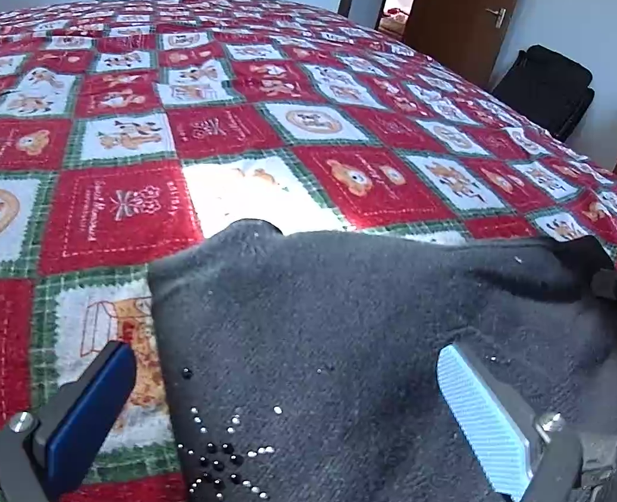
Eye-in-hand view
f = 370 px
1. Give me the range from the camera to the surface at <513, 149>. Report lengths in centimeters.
From where the picture was taken, the surface at <513, 149> is about 44.9 cm away.
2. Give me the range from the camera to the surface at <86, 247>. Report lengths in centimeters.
From where the picture was taken, the surface at <86, 247> is about 15.9 cm away.
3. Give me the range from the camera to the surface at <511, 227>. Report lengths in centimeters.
From where the picture was taken, the surface at <511, 227> is about 27.4 cm away.
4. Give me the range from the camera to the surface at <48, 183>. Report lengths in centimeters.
From where the picture was taken, the surface at <48, 183> is about 18.4 cm away.
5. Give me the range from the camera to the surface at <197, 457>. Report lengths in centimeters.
From where the picture was taken, the surface at <197, 457> is about 9.4 cm away.
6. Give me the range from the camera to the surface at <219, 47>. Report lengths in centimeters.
From where the picture was taken, the surface at <219, 47> is about 47.5 cm away.
